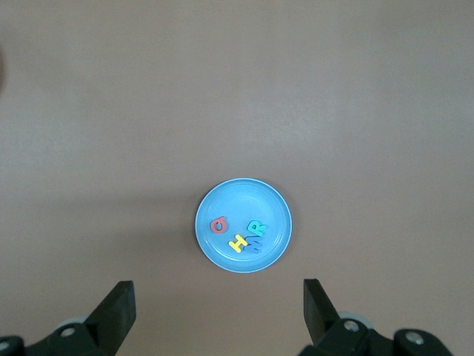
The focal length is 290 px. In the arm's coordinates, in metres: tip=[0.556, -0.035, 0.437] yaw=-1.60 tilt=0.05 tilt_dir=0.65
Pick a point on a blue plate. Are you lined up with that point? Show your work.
Blue plate: at (242, 216)
Going straight down, the gripper lands at: (238, 192)
Offset right in the picture ≈ 0.008 m
Offset up in the picture ≈ -0.053 m
Picture right, in the arm's axes = (cos(yaw), sin(yaw)) = (cos(-1.60), sin(-1.60)) = (-0.029, -1.000)
Picture up, in the arm's axes = (-sin(yaw), cos(yaw)) = (1.000, -0.029)
Move = offset right × picture right + offset up × picture up = 0.008 × (-0.029, -1.000) + (-0.053) × (1.000, -0.029) = (-0.053, -0.006) m
Target = tip + move = (0.556, -0.035) + (-0.053, -0.006) = (0.503, -0.041) m
Distance to move = √((-0.053)² + (-0.006)²) = 0.053 m
Lined up (within 0.02 m)? 0.053 ≥ 0.02, so no
